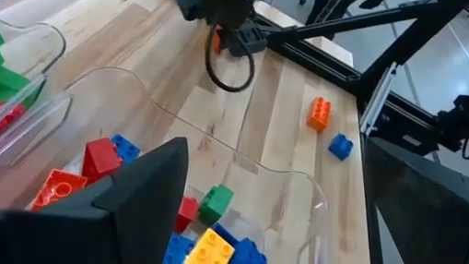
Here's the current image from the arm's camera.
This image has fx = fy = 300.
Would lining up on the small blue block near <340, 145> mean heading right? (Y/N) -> Y
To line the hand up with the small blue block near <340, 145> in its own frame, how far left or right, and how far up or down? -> 0.137 metres right and 0.184 metres down
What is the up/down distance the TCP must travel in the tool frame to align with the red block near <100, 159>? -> 0.079 metres down
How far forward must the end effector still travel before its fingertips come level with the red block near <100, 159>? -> 0.126 metres
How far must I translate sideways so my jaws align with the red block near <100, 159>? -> 0.140 metres left
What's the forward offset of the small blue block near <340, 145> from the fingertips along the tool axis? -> 0.346 metres
